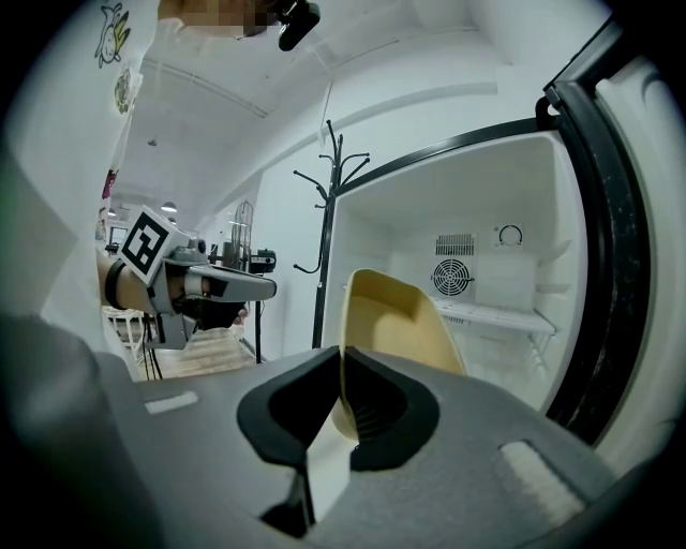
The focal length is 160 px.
the surface at x=328, y=298 vs the container at x=390, y=331 farther ... the surface at x=328, y=298
the surface at x=383, y=149 depth value ... 76.2 centimetres
farthest of the surface at x=338, y=317 and the surface at x=220, y=356 ... the surface at x=220, y=356
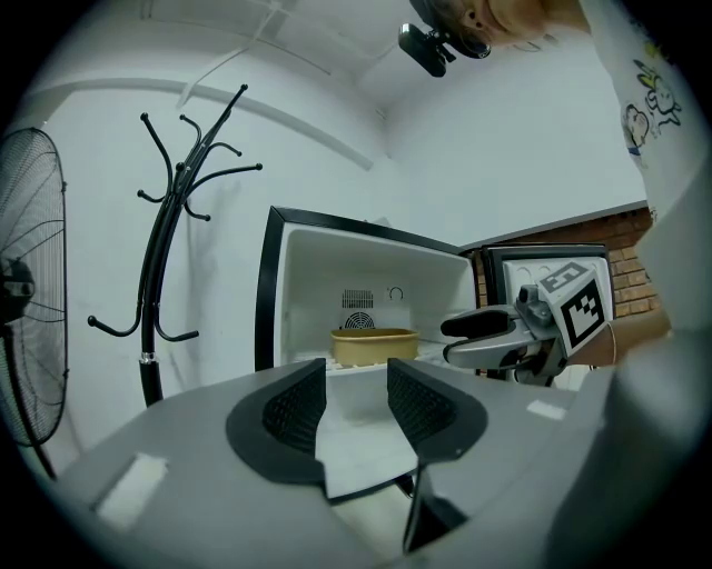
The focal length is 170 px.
the surface at x=294, y=272 vs the container at x=375, y=347 farther ... the surface at x=294, y=272
the surface at x=345, y=362 depth value ... 25.6 centimetres
farthest of the surface at x=427, y=152 and the surface at x=424, y=261 ... the surface at x=427, y=152
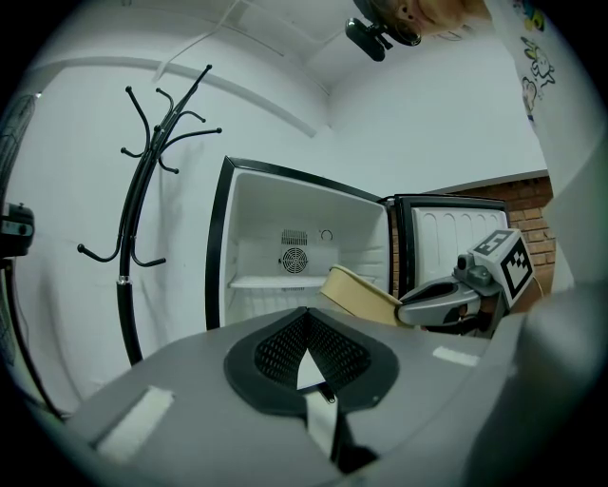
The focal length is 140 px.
the container at x=359, y=294 vs the surface at x=191, y=192 farther ... the surface at x=191, y=192
the surface at x=221, y=192 depth value ... 20.4 centimetres
farthest of the surface at x=413, y=243 and the surface at x=258, y=117 ... the surface at x=258, y=117
